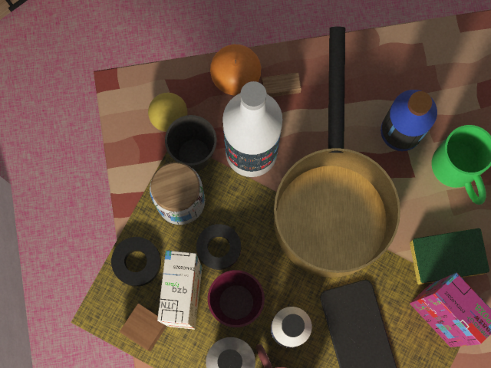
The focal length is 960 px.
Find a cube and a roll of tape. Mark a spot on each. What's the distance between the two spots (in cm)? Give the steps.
Cube: at (143, 327), depth ≈ 130.7 cm
Roll of tape: at (123, 255), depth ≈ 135.3 cm
Difference across the image ≈ 10.1 cm
Depth difference = 135.3 - 130.7 = 4.6 cm
Straight-line distance = √(difference across the image² + depth difference²) = √(10.1² + 4.6²) = 11.1 cm
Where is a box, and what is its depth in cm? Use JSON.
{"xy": [454, 311], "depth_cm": 118.2}
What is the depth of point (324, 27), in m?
2.182
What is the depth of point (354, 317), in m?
1.348
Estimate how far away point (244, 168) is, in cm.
133.9
